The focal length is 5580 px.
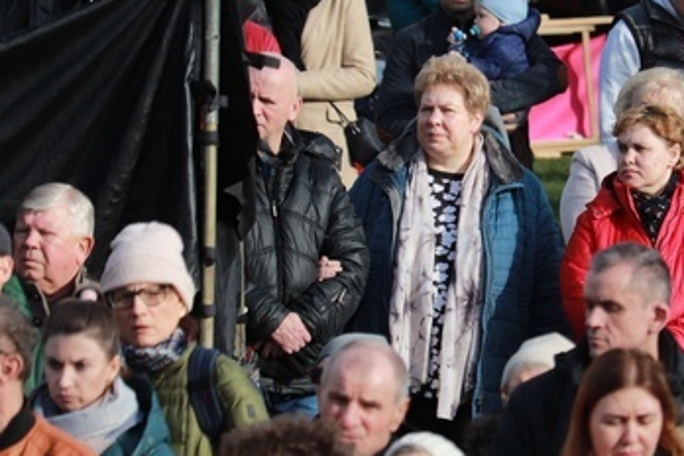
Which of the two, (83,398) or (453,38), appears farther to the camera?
(453,38)

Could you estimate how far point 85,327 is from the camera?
14482 mm

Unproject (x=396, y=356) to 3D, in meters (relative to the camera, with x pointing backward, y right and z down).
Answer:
(-15.01, 0.15, 0.35)

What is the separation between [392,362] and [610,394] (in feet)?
3.17

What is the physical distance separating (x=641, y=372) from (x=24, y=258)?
3133 mm

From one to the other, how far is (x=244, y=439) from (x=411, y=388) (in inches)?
210

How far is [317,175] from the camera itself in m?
18.3

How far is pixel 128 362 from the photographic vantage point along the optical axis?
51.2 feet

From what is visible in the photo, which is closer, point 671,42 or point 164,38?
point 164,38

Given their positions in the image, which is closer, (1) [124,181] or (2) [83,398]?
(2) [83,398]

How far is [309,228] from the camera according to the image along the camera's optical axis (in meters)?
18.2

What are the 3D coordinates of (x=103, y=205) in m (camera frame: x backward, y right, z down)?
(-17.45, -0.75, -0.07)

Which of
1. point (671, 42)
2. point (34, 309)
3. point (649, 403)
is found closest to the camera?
point (649, 403)

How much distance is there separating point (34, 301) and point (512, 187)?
2.22m

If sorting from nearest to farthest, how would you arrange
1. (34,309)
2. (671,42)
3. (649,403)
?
(649,403)
(34,309)
(671,42)

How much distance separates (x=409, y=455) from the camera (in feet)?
44.4

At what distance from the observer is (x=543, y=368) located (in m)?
16.3

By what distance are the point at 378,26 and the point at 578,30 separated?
106cm

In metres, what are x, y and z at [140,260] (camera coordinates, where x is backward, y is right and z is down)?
(-15.77, -0.57, 0.09)

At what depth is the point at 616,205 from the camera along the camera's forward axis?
18.0 meters

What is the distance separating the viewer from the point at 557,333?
18152 millimetres

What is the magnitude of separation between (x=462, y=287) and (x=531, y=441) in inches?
127

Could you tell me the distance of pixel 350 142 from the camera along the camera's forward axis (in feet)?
74.1
